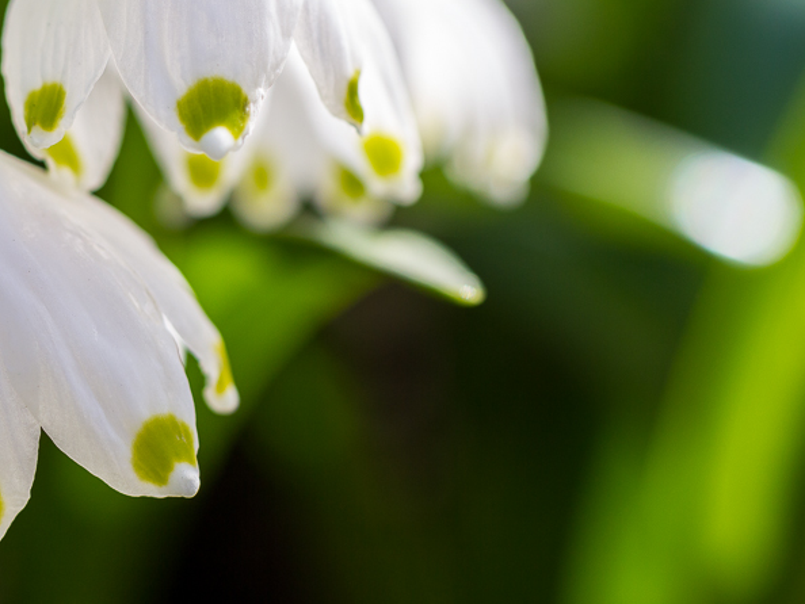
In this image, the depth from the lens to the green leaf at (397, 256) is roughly 120mm.
